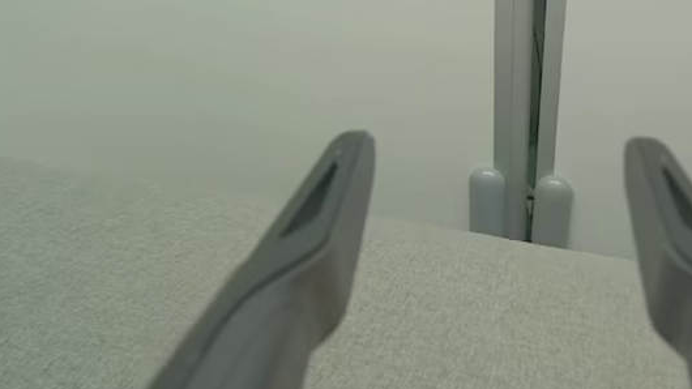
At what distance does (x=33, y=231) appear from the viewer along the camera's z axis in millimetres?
441

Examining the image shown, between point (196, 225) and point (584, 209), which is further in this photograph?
point (584, 209)

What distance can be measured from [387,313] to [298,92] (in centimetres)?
42.9

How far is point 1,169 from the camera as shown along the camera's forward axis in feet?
1.757

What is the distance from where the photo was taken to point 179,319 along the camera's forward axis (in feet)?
1.144

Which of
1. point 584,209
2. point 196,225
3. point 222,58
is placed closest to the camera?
point 196,225

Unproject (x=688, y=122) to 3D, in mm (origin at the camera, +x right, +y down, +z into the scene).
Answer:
(314, -65, 539)

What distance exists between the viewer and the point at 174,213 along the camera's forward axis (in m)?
0.450

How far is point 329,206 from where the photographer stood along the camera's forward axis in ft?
0.301

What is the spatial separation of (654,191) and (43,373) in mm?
306

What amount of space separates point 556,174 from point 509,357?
14.84 inches

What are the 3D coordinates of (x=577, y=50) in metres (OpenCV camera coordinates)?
(0.210, -0.133, 0.553)

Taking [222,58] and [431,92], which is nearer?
[431,92]

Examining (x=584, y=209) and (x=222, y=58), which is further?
(x=222, y=58)

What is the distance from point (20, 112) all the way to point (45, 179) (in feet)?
1.579

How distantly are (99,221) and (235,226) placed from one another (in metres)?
0.084

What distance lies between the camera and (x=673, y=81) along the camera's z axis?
20.71 inches

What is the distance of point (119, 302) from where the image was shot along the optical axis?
36.6 centimetres

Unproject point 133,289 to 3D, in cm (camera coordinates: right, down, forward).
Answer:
(-10.7, 4.7, 37.5)

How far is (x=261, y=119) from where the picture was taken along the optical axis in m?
0.762

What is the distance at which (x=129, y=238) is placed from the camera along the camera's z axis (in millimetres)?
424

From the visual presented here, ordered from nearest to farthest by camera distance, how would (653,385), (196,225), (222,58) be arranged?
(653,385), (196,225), (222,58)

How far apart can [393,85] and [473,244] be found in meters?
0.304
